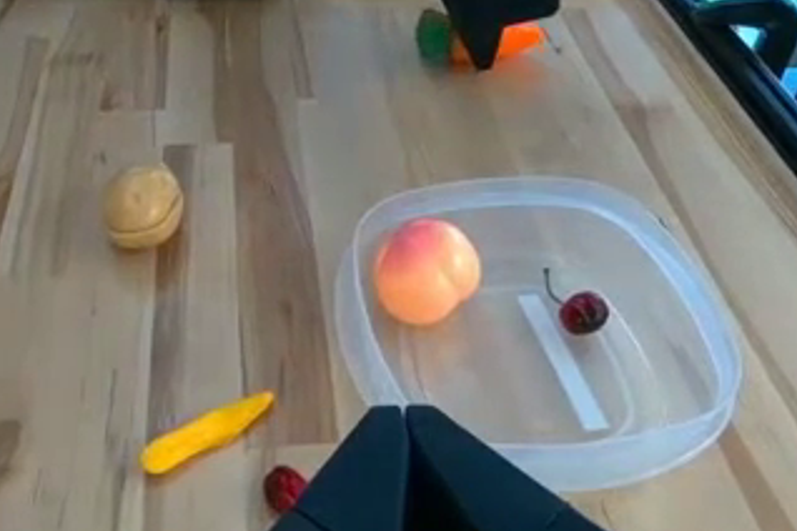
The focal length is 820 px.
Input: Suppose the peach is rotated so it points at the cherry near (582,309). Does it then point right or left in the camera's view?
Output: right
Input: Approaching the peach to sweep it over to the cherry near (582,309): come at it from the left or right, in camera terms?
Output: left
